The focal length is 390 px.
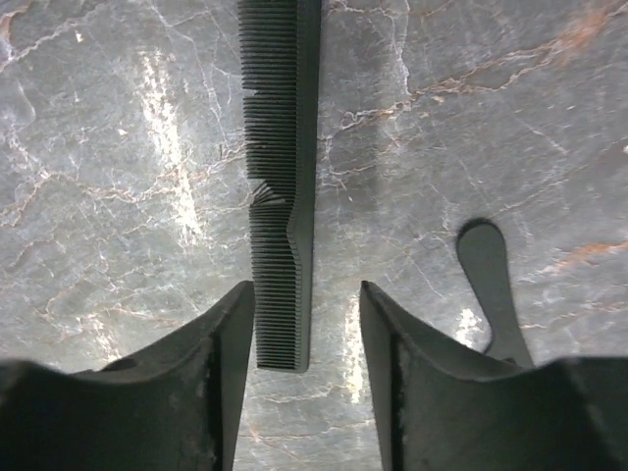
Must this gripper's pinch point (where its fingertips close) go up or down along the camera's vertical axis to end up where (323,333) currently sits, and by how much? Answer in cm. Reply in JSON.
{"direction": "down", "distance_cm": 3.0}

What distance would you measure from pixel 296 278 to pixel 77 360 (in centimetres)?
13.4

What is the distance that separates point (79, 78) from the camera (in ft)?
0.442

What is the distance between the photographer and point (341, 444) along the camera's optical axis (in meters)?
0.258

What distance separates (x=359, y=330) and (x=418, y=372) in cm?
13.5

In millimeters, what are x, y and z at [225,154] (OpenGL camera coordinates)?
(-34, 32, -151)

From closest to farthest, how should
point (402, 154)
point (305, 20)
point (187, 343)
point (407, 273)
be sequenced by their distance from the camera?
1. point (187, 343)
2. point (305, 20)
3. point (402, 154)
4. point (407, 273)

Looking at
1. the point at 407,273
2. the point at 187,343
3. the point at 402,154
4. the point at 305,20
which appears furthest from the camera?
the point at 407,273

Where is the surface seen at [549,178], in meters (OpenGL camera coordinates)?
(0.100, 0.025, -0.161)

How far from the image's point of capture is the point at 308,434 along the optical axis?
0.251m

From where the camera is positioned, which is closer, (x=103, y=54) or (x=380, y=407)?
(x=380, y=407)

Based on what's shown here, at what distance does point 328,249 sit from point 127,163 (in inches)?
3.60

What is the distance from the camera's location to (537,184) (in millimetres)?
162

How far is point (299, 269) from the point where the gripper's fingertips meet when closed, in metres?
0.031

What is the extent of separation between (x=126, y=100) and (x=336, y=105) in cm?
7.7

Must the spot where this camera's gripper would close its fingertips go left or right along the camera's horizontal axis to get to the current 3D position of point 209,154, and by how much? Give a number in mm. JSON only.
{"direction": "left", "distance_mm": 38}

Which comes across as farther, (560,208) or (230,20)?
(560,208)

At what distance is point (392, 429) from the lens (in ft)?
0.305

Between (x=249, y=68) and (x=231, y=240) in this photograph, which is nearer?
(x=249, y=68)

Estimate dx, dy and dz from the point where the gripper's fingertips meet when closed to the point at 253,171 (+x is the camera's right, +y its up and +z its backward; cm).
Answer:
(-2.2, 4.7, -0.6)

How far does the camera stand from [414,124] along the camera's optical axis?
0.483 feet

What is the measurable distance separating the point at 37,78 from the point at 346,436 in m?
0.253

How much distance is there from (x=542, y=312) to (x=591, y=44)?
5.07 inches

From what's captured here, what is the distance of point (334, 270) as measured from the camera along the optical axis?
18.2 centimetres

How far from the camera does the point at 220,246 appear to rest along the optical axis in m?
0.173

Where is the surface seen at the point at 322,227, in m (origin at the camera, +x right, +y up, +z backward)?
(0.005, 0.004, -0.169)

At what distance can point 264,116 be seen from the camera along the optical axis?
0.143 m
